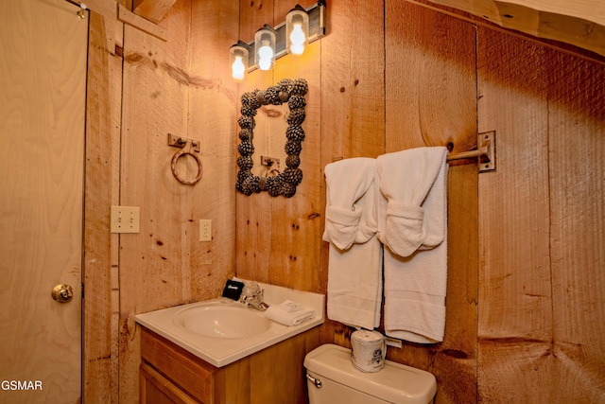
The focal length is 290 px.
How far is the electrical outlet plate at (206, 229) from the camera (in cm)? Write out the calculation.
Opposite edges: (205, 219), (205, 241)
True span ~ 11.8 cm
Apparent span = 241 - 219 = 22 px
Depth = focal length * true span / apparent span = 290 * 11.8 / 22 = 155.5 cm
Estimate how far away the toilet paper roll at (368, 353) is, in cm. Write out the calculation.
Opposite edges: (368, 330), (368, 372)
True span ~ 14.1 cm
Apparent span = 372 - 330 = 42 px
Depth = focal length * true span / apparent span = 290 * 14.1 / 42 = 97.4 cm
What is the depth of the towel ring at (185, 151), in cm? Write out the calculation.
Opposite edges: (187, 138), (187, 185)
True span ~ 23.3 cm
Apparent span = 185 - 138 = 47 px
Depth = focal length * true span / apparent span = 290 * 23.3 / 47 = 143.8 cm
